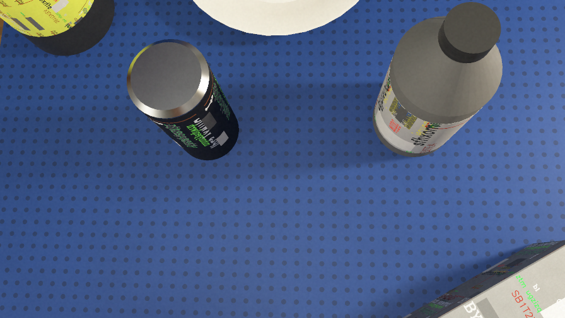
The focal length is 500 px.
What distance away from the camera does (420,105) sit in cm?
31.2

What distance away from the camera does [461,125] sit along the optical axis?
34.7 cm

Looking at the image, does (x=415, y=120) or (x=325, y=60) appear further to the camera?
(x=325, y=60)

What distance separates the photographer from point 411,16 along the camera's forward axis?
454 mm

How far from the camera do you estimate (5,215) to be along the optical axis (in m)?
0.438

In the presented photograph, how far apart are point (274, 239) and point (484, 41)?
231 mm

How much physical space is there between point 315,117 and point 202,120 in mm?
133

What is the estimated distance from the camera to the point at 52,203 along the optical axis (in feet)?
1.437

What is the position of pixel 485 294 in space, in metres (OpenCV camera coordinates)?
(0.136, 0.090, 0.334)

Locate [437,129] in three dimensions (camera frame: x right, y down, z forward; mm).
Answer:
(105, -20, 339)

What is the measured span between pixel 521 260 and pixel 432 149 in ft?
0.345

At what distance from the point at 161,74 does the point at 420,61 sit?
0.158 meters

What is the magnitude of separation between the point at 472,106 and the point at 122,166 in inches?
11.54

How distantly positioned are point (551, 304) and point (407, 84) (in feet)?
0.572

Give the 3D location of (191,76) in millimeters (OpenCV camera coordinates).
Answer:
(-57, -51, 311)

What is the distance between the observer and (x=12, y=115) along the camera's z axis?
0.458 meters

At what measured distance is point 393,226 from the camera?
0.415 meters

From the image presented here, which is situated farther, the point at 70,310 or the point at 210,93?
the point at 70,310

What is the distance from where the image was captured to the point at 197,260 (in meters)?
0.420

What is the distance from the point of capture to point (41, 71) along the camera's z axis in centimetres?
46.5

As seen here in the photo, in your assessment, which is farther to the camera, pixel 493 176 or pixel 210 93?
pixel 493 176
